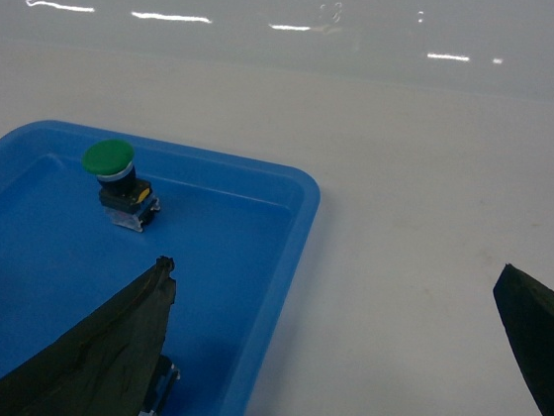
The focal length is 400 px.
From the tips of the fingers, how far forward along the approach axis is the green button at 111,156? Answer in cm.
Along the tool axis, the green button at 111,156 sits beyond the tool tip by 19.3 cm.

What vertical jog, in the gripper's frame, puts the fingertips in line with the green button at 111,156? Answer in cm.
For the arm to point straight at the green button at 111,156, its up/down shift in the tool frame is 6.0 cm down.

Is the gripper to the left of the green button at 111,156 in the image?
no

